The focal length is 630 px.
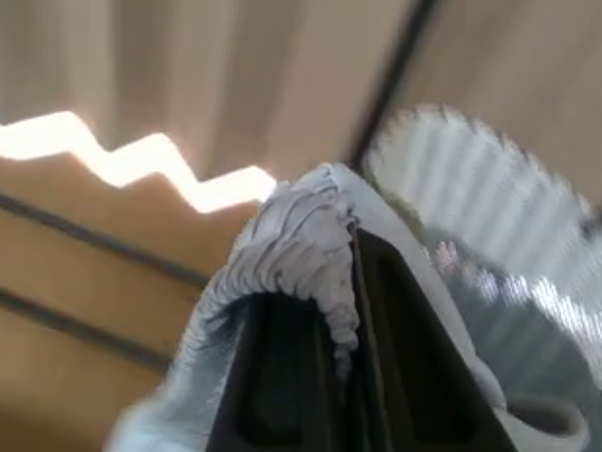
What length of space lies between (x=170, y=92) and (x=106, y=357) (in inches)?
16.61

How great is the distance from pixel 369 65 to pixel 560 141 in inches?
12.54

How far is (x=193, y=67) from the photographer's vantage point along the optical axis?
3.157ft

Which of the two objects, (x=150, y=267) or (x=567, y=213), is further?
(x=150, y=267)

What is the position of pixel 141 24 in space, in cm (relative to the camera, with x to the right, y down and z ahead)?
(-22.3, -28.0, 89.8)

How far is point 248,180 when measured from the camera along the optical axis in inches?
41.91

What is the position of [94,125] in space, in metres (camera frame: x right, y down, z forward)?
(-0.340, -0.164, 1.046)

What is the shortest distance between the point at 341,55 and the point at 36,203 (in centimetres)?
50.5

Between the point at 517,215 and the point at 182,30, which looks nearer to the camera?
the point at 517,215

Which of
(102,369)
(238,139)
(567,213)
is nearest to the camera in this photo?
(567,213)

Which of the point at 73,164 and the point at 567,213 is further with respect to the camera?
the point at 73,164

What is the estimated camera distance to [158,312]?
89.7 centimetres

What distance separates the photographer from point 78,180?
0.995m

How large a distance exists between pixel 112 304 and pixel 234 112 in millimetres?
356

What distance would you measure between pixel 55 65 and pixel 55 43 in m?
0.042

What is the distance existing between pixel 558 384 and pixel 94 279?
24.71 inches

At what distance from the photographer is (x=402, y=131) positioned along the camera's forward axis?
0.720 meters

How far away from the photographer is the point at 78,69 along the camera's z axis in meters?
0.993

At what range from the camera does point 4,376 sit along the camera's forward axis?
31.51 inches

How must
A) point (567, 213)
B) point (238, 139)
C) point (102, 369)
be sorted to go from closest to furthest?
point (567, 213) < point (102, 369) < point (238, 139)

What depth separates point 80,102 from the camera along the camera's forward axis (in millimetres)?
1034

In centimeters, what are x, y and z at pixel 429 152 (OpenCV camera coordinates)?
(14.3, -8.1, 72.1)

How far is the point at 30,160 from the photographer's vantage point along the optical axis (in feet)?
3.268
